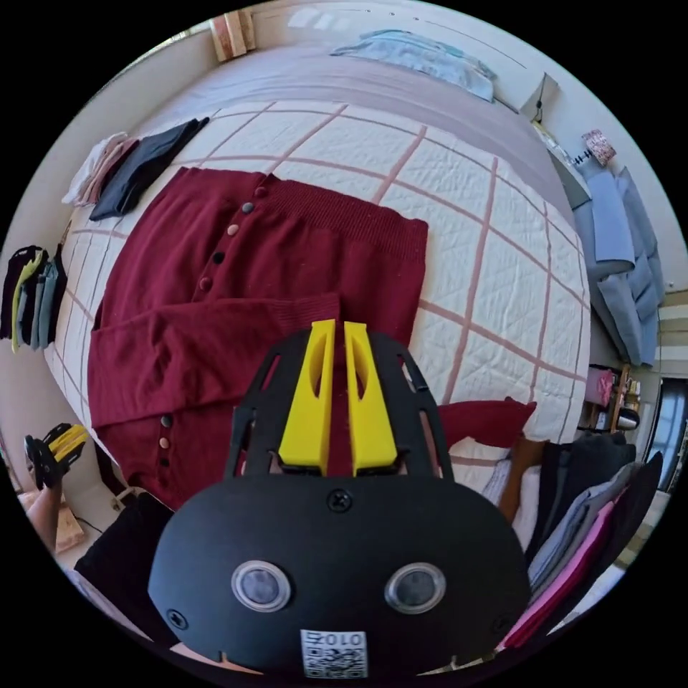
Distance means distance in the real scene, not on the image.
How much is the distance from the spot at <338, 188> to the spot at <400, 232>? Answer in a sentence.
Answer: I'd say 10.5 cm.
How far into the scene is the spot at <501, 378>, counting from the camera? Tell me briefly.
Answer: Roughly 22.1 cm.
Estimate how far from the lens the spot at <216, 398> is. Tell me briefly.
Answer: 19.0 cm from the camera.
If I'm looking through this camera, how far away is the spot at <215, 276>? Answer in a sentence.
Answer: The spot at <215, 276> sits about 19.5 cm away.
Please report the distance between the lens and the spot at <400, 232>. Tell me briefly.
Answer: Depth: 21.2 cm.
